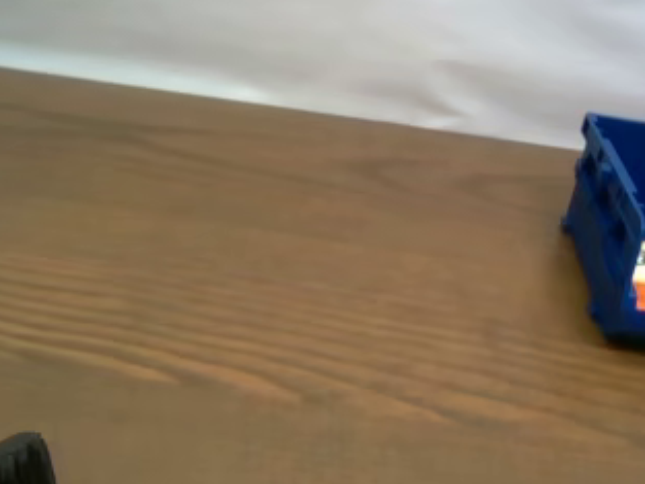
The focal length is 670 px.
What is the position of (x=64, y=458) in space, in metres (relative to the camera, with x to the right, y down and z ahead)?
(-0.107, 0.090, 0.286)

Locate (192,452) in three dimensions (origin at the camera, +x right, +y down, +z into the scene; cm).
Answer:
(-5.5, 9.1, 29.3)

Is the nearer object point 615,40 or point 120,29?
point 615,40

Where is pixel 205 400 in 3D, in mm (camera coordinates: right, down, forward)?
(-54, 74, 318)

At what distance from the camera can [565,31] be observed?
52.4cm

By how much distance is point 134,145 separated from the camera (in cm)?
52.5

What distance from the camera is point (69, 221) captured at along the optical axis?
432 millimetres

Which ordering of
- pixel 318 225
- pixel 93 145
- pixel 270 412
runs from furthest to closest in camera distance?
pixel 93 145
pixel 318 225
pixel 270 412

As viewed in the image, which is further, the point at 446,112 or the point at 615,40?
the point at 446,112

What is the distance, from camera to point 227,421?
30.8cm

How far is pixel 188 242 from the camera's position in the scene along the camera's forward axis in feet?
1.390

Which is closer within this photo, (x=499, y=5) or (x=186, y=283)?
(x=186, y=283)

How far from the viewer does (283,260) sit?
1.369 feet

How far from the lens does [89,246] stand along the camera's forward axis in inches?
16.24

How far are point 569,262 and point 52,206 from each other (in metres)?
0.344

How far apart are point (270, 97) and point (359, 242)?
0.727 feet

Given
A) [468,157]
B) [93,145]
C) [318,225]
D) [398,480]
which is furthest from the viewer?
[468,157]

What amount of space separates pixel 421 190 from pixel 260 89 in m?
0.189

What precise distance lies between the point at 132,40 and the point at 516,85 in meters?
0.339

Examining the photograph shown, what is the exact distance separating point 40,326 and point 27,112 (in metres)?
0.272

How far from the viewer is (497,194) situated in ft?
1.686

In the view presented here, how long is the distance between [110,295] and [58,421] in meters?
0.089

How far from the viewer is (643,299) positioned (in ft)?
1.198
